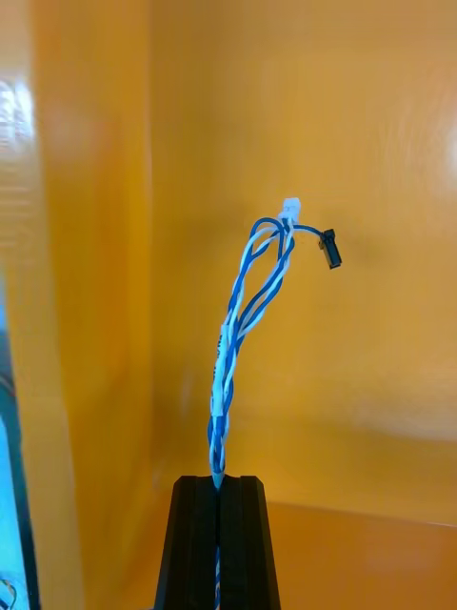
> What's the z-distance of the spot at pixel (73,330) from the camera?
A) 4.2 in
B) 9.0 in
A) 4.2 in
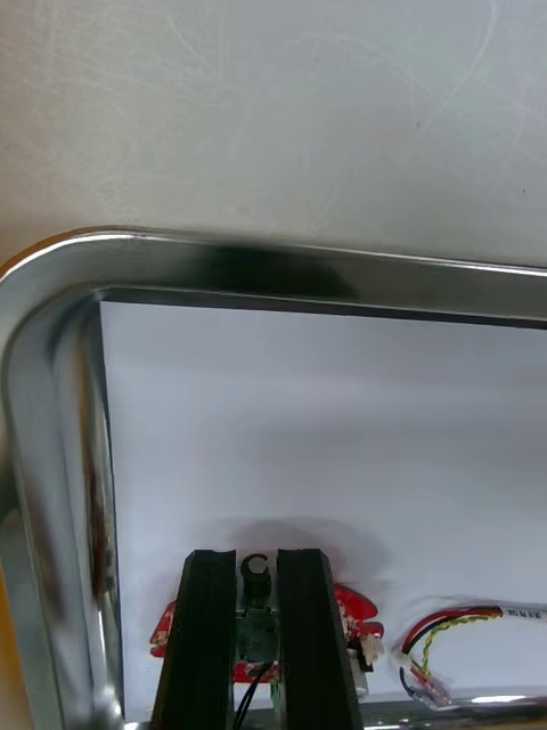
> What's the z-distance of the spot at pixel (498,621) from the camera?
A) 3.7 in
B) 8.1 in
B) 8.1 in
